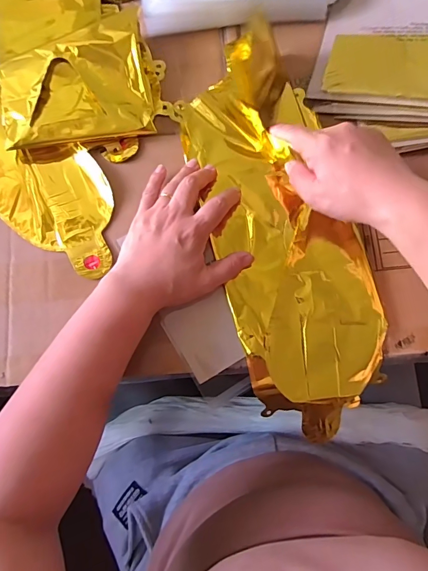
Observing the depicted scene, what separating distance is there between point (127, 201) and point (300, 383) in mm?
252

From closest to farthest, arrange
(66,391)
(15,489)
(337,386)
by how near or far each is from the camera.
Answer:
(15,489), (66,391), (337,386)

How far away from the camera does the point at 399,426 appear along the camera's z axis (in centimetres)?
53.2

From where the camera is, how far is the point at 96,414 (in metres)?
0.313

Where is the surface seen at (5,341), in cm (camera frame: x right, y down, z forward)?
(-20.1, 5.4, 38.0)

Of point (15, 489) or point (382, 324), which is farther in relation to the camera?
point (382, 324)

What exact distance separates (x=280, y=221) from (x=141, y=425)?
32.6 centimetres

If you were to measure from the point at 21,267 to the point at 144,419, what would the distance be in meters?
0.259

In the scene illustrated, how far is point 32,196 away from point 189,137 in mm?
177

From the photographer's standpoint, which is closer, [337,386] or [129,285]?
[129,285]

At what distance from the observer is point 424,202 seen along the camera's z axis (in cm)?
30.0

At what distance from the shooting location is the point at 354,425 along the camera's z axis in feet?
1.737

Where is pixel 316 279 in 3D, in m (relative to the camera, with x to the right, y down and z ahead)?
(0.100, -0.006, 0.386)

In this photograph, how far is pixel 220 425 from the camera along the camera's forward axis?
551 millimetres

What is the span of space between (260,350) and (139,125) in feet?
0.868

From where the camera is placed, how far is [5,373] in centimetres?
37.4

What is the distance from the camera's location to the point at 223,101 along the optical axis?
0.426 metres

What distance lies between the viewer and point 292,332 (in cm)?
37.9

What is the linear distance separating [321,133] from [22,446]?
33.1cm

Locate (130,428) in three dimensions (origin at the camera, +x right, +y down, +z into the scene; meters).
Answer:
(-0.112, 0.192, 0.530)

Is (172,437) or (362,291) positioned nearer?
(362,291)

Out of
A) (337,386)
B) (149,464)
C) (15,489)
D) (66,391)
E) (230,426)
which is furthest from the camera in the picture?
(230,426)

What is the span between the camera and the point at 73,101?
41.1cm
